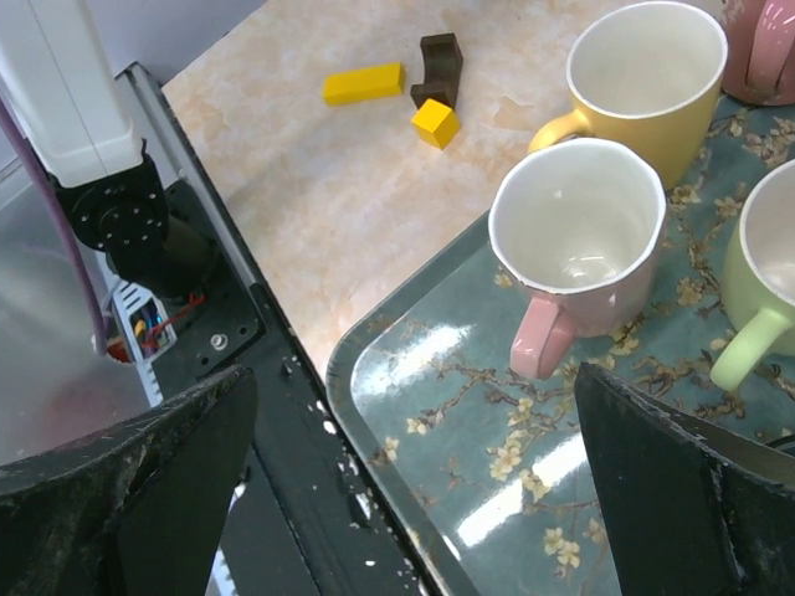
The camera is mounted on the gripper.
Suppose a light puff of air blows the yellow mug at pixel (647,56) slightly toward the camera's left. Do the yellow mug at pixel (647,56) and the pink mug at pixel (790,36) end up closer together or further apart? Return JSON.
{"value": "further apart"}

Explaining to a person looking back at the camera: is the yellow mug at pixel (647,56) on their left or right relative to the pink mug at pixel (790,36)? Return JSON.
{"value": "right"}

